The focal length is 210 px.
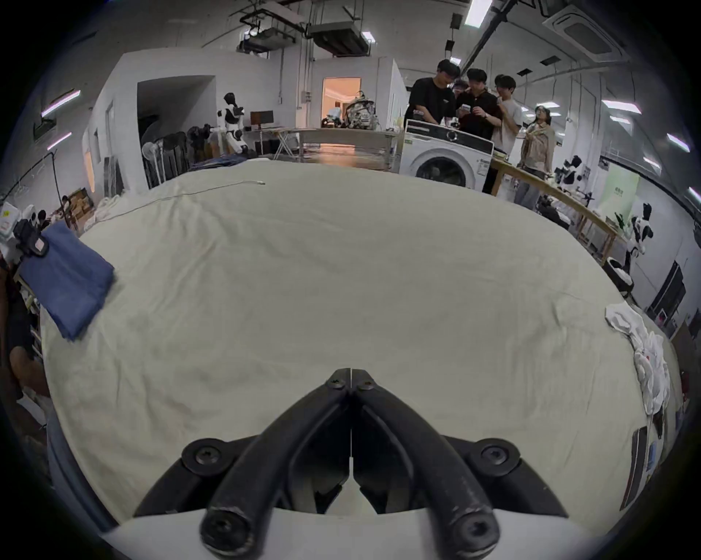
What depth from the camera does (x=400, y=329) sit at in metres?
0.209

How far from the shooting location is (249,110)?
3.669m

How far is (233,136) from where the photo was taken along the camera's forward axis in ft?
8.715

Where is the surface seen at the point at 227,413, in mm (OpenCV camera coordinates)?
(-102, 110, 129)

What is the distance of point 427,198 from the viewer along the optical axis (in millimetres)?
541

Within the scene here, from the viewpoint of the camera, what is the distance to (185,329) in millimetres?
180

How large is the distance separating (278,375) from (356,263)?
178 mm

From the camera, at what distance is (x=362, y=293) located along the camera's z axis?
243 mm

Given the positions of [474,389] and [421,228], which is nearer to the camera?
[474,389]

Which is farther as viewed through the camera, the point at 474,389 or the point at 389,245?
the point at 389,245

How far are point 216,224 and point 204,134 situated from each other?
459.6cm

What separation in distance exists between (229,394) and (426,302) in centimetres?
22.9

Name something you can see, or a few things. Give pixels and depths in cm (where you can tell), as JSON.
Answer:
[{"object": "white front-loading washing machine", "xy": [445, 162], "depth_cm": 111.4}, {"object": "shirt", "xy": [64, 281]}]

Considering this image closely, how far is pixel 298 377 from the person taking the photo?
16.4cm

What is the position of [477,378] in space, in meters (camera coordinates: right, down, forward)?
(0.125, 0.098, 0.165)

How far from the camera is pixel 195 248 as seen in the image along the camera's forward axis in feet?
0.940

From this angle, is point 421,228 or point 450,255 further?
point 421,228

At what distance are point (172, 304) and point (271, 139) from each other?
18.937 feet
